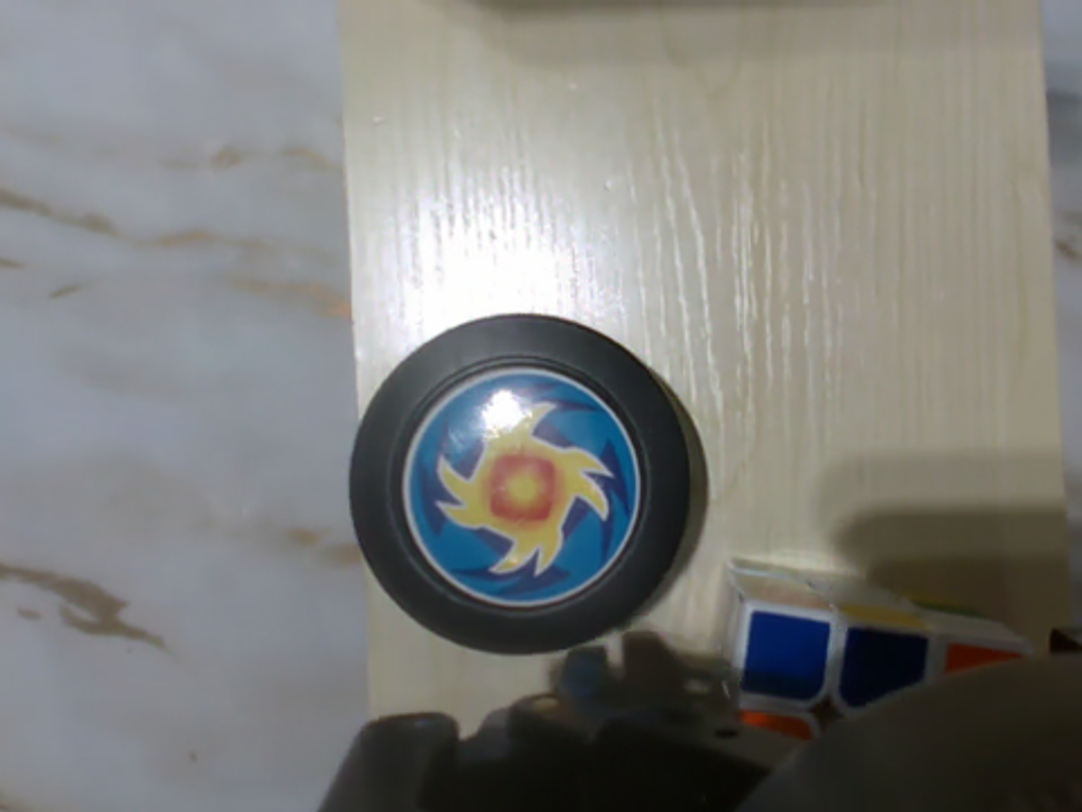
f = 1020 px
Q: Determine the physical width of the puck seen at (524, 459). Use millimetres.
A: Roughly 73 mm.
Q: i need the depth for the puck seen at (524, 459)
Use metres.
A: Roughly 0.214 m.
